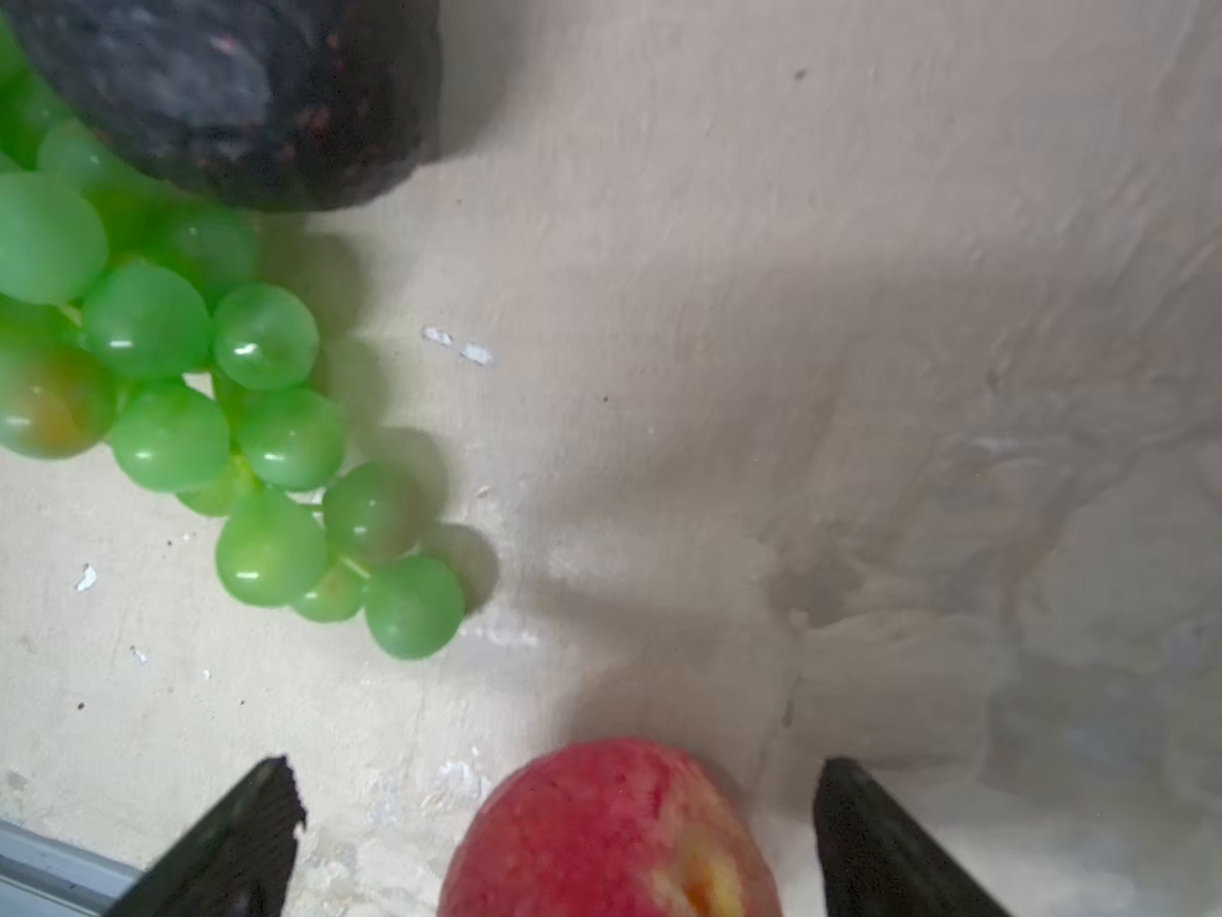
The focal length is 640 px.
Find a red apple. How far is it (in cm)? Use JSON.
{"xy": [607, 894], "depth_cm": 8.6}
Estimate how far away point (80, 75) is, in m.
0.082
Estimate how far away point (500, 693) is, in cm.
13.7
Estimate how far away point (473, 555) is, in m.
0.134
